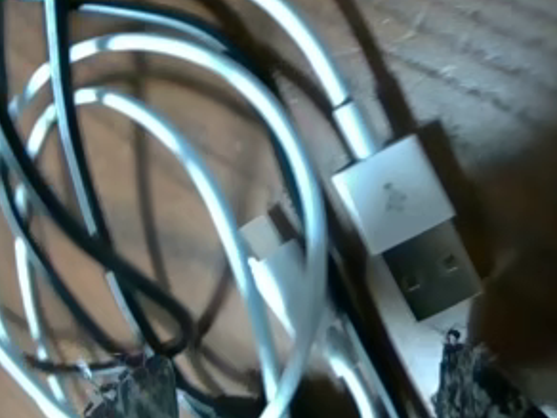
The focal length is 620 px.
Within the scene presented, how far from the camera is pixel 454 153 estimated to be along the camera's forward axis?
90mm

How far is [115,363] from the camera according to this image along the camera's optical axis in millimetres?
160

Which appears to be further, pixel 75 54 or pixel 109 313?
pixel 109 313

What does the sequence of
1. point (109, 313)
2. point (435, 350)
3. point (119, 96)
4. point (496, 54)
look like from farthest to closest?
1. point (109, 313)
2. point (119, 96)
3. point (435, 350)
4. point (496, 54)

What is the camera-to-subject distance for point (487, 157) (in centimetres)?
8.7

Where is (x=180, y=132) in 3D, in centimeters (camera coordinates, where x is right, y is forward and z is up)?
(-1.9, 11.9, 1.5)

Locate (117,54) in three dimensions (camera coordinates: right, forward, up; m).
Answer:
(-0.033, 0.126, 0.032)

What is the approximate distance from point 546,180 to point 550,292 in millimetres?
17

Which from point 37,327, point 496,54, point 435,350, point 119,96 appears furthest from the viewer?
point 37,327

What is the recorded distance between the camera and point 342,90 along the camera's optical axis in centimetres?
9.2

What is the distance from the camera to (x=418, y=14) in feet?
0.283

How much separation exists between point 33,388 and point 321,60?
0.134m

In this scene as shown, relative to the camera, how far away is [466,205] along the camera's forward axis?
9.1 cm

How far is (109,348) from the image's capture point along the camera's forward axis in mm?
160

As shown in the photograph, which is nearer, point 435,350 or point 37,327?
point 435,350

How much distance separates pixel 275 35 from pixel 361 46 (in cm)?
1.6

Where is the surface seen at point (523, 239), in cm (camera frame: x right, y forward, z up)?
(3.5, 8.8, -0.4)

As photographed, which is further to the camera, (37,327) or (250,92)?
(37,327)

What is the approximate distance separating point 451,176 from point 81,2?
8.0 cm

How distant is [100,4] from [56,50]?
1.4 centimetres

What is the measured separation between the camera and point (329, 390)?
120mm

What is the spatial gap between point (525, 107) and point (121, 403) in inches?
2.55

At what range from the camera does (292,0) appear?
9.8cm
